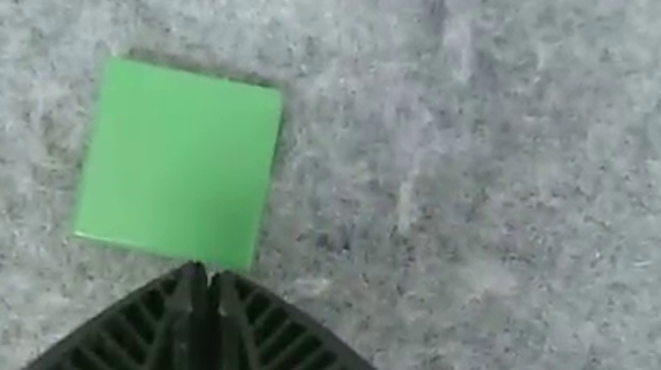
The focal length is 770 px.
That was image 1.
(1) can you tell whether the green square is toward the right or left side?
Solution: Left.
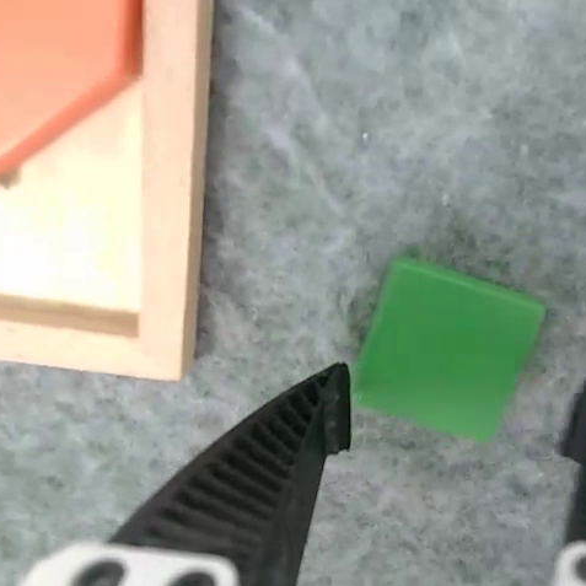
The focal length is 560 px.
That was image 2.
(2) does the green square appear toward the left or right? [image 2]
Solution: Right.
